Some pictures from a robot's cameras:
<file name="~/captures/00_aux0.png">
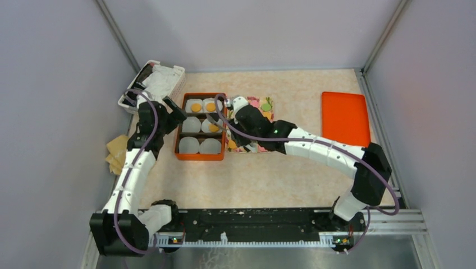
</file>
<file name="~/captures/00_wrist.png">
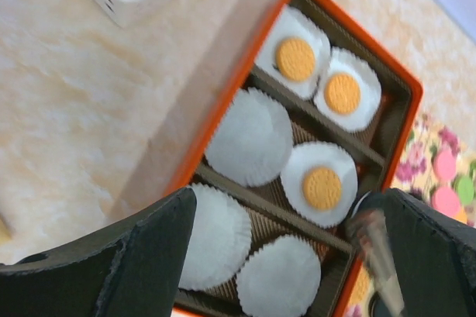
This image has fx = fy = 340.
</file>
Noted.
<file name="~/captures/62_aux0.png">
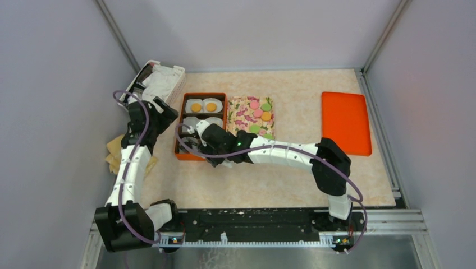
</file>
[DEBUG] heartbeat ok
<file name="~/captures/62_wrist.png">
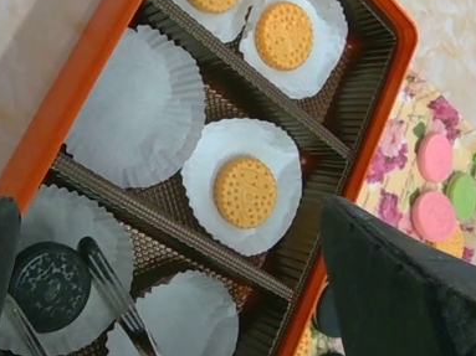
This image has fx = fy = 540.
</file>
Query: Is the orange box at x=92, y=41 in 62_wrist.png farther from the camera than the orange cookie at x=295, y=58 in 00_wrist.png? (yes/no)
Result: No.
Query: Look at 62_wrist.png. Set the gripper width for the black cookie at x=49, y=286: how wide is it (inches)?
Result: 1.5 in.
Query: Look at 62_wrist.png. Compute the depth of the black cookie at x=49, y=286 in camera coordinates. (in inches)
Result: 10.9 in.
